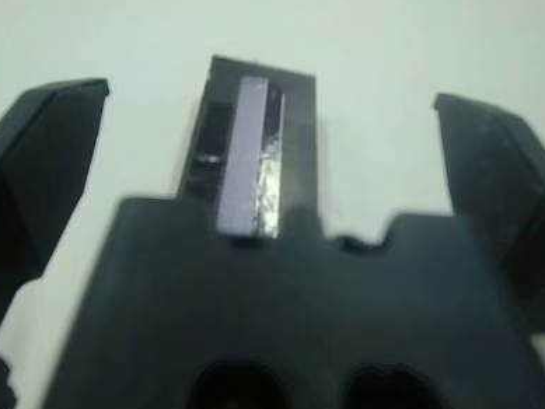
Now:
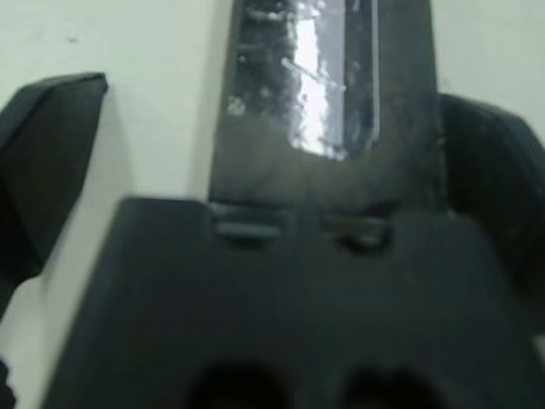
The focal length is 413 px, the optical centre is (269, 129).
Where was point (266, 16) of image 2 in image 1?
[208, 159]
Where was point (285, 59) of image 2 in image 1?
[218, 185]
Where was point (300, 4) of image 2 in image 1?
[231, 153]
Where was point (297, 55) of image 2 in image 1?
[226, 183]
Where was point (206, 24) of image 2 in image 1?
[172, 165]
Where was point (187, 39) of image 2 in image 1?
[156, 175]
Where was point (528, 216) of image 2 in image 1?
on the gripper
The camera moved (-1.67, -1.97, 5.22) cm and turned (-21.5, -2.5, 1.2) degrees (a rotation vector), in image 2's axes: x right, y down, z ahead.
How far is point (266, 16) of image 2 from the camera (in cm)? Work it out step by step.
Match in image 1: (208, 159)
Lens distortion: small
Without the rotation = (208, 159) rotated by (21.5, 2.5, -1.2) degrees = (223, 1)
Parallax in x = 223 − 266 = -43 px
Pixels from centre = 223 − 269 = -46 px
Depth = (focal length × move right − pixels from centre × move ahead) ÷ parallax = (413 × (-1.67) − (-46) × 5.22) ÷ (-43) = (-689.71 − (-240.12)) ÷ (-43) = -449.59 ÷ (-43) = 10.5 cm
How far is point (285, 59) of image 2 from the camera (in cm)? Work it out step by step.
Match in image 1: (218, 185)
Lens distortion: small
Without the rotation = (218, 185) rotated by (21.5, 2.5, -1.2) degrees = (235, 29)
Parallax in x = 235 − 285 = -50 px
Pixels from centre = 235 − 269 = -34 px
Depth = (focal length × move right − pixels from centre × move ahead) ÷ parallax = (413 × (-1.67) − (-34) × 5.22) ÷ (-50) = (-689.71 − (-177.48)) ÷ (-50) = -512.23 ÷ (-50) = 10.2 cm
